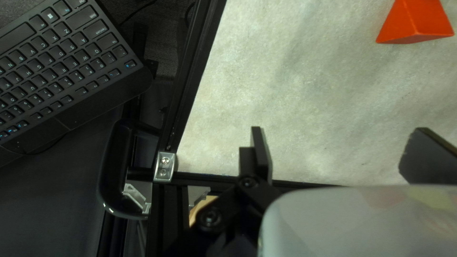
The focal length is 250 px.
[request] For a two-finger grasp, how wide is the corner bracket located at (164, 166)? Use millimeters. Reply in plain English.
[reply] The physical width of the corner bracket located at (164, 166) comes out to 20 millimeters.
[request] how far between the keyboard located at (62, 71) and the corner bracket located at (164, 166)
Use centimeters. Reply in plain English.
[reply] Going straight from the keyboard located at (62, 71) to the corner bracket located at (164, 166) covers 22 centimeters.
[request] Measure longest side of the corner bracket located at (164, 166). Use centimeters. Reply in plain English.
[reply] The physical length of the corner bracket located at (164, 166) comes to roughly 3 centimeters.
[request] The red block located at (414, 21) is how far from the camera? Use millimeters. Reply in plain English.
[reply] In this image, the depth of the red block located at (414, 21) is roughly 202 millimeters.
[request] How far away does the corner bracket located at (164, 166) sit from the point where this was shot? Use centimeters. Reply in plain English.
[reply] Looking through the camera, the corner bracket located at (164, 166) is about 28 centimeters away.
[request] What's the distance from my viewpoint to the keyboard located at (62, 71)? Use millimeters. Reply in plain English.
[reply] The camera sees the keyboard located at (62, 71) at a depth of 360 millimeters.
